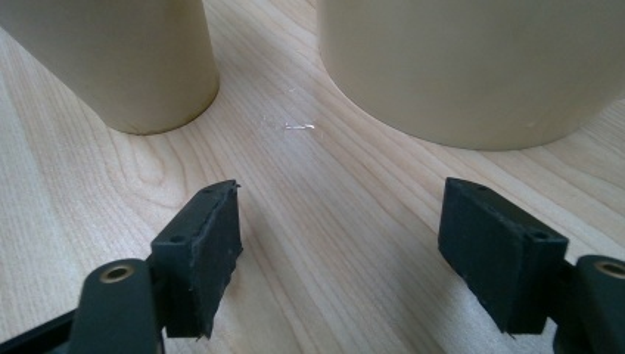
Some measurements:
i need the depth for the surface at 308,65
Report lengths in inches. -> Around 5.9in
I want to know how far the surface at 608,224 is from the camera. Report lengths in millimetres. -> Around 108mm
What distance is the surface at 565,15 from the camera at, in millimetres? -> Around 77mm
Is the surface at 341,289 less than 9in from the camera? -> Yes
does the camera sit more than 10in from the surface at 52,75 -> No
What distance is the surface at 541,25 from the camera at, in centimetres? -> Around 8.0cm
